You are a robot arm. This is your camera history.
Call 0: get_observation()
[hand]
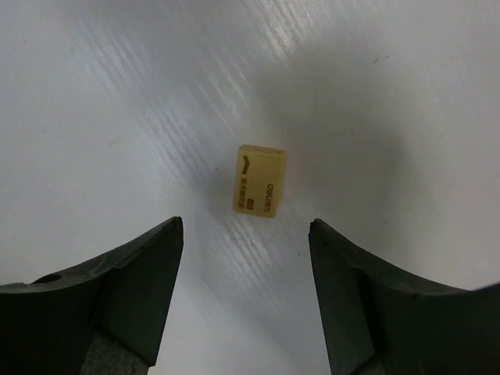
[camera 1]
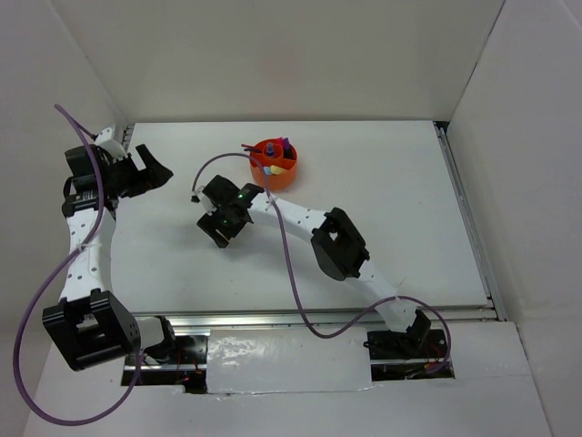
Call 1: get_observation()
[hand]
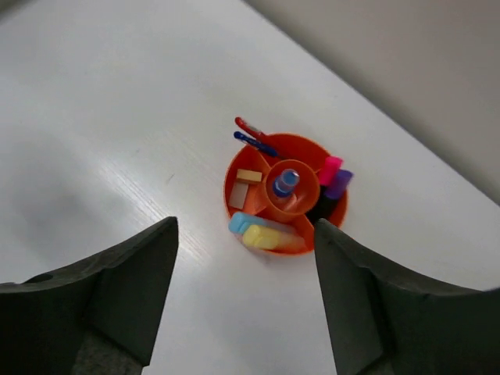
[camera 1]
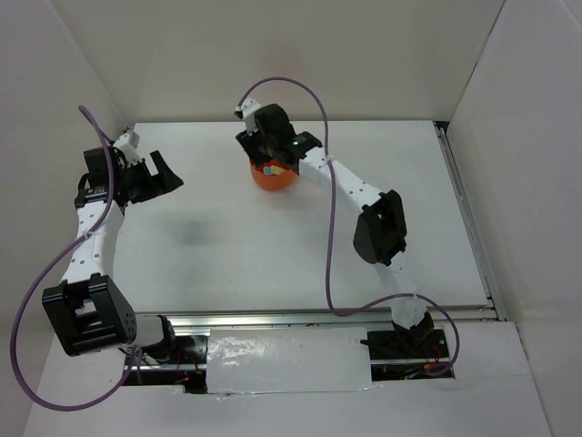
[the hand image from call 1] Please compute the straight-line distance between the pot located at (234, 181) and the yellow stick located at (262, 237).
10.6 cm
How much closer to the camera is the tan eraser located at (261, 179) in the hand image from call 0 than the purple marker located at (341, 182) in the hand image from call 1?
21.4 cm
